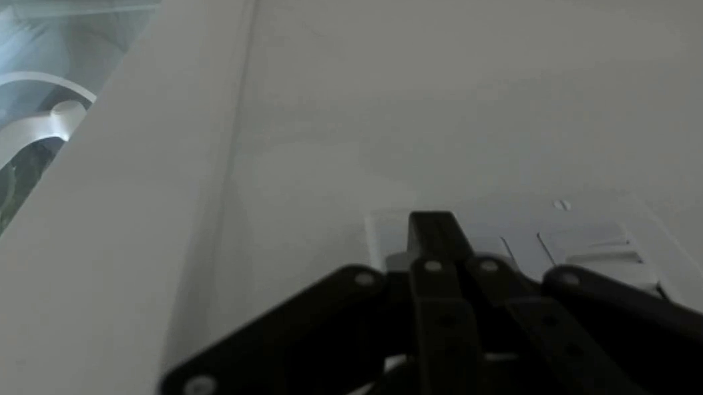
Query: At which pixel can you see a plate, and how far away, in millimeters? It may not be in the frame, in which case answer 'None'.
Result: (525, 251), 185 mm
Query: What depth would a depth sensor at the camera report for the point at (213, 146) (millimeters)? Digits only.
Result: 244
